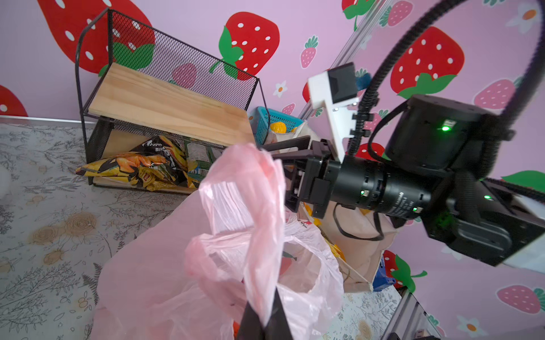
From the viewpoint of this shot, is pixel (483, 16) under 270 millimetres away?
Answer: no
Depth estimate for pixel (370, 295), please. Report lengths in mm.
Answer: approximately 556 millimetres
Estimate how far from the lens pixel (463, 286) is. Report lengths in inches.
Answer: approximately 21.7 inches
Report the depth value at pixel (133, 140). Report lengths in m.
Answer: approximately 0.465 metres
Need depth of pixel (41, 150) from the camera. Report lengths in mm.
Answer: approximately 370 millimetres
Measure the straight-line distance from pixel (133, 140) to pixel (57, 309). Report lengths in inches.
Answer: approximately 13.0 inches
